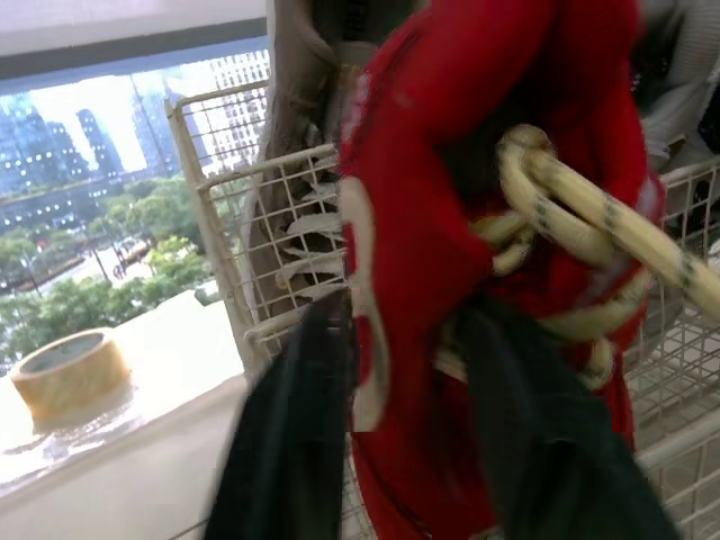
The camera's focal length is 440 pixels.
depth of the spot at (385, 487): 105 mm.
viewer distance to the spot at (686, 483): 195 mm.
true distance the spot at (302, 419) to the spot at (360, 286): 32 mm.
the spot at (434, 266) camera distance: 78 mm.
depth at the spot at (360, 286): 88 mm.
the spot at (330, 21) camera depth: 182 mm.
